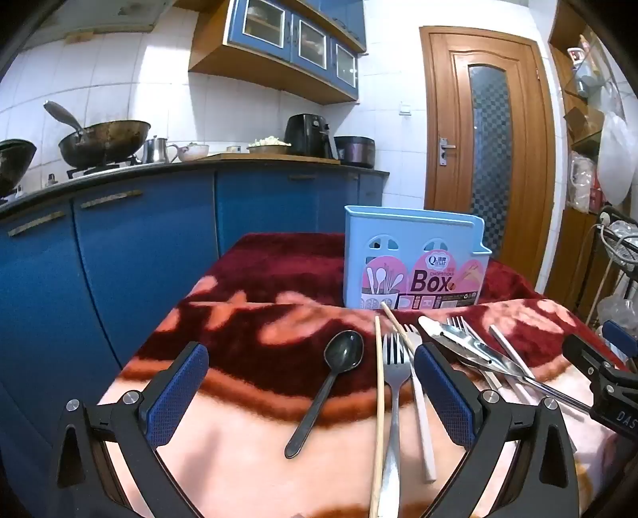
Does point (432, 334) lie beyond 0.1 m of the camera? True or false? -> true
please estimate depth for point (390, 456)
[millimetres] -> Roughly 109 mm from the viewpoint.
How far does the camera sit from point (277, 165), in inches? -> Maybe 29.6 in.
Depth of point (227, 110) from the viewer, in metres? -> Estimated at 1.004 m.
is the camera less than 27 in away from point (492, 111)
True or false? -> false
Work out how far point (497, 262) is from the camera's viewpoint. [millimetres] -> Depth: 401 mm.
